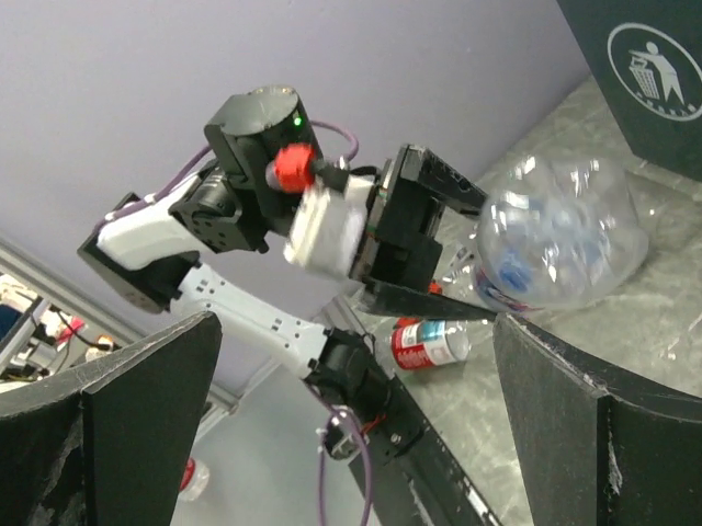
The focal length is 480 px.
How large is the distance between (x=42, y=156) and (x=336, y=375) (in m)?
0.519

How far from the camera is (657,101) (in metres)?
0.530

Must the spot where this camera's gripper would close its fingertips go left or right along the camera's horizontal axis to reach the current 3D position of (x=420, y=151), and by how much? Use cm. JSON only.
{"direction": "right", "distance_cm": 4.0}

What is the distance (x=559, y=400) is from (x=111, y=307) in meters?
0.843

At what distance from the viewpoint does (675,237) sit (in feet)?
1.879

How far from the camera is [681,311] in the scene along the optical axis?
0.510m

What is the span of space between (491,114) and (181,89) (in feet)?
1.829

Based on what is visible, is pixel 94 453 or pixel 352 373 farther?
pixel 352 373

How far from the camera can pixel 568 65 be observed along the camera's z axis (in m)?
0.919

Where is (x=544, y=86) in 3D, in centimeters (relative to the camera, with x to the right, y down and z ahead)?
(38.4, -35.1, 91.9)

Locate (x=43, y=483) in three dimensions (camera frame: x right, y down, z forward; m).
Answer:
(-0.046, 0.033, 0.074)

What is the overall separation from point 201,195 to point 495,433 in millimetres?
427

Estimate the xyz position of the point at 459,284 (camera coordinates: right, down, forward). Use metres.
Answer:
(0.175, 0.034, 0.761)

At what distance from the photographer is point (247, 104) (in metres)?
0.315

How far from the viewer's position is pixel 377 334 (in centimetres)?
81.1

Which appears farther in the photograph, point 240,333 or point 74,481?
point 240,333

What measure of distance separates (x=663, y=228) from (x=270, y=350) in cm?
53.2

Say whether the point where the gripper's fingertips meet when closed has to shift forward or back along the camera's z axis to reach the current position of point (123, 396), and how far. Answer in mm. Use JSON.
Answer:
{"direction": "back", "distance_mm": 54}

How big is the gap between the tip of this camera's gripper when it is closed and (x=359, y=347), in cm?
49.2

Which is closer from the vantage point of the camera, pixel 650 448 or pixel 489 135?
pixel 650 448

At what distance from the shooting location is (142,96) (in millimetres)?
703

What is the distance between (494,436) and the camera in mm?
560

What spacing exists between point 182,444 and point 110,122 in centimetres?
70.1

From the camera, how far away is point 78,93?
67.6cm

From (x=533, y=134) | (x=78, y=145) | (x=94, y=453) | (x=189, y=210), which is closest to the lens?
(x=94, y=453)

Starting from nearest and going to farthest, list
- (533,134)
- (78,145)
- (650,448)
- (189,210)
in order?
(650,448) → (189,210) → (78,145) → (533,134)

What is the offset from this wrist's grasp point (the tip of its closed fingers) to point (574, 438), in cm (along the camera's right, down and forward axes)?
(4.0, 1.5, -6.3)
